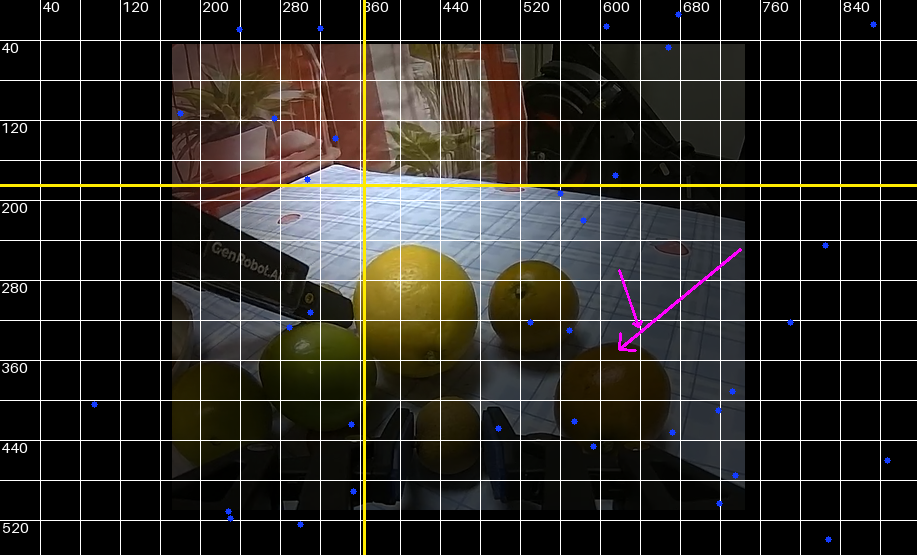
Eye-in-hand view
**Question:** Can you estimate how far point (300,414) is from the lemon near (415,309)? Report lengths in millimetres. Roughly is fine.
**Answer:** 62 mm

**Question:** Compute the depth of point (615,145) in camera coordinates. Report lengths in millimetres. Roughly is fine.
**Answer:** Close to 1031 mm.

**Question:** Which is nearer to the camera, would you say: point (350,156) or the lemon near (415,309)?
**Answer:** I'd say the lemon near (415,309).

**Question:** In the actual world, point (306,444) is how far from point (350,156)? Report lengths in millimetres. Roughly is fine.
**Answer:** approx 853 mm

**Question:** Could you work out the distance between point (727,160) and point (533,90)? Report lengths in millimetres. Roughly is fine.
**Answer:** Close to 576 mm.

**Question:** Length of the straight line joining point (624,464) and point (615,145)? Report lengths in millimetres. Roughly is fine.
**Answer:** Roughly 1082 mm in a straight line.

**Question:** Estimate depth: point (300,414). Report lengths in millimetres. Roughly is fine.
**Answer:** Point (300,414) sits about 159 mm away.

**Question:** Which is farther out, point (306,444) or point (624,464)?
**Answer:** point (306,444)

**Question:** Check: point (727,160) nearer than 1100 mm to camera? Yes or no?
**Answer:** yes

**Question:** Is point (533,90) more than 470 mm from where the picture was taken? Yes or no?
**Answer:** yes

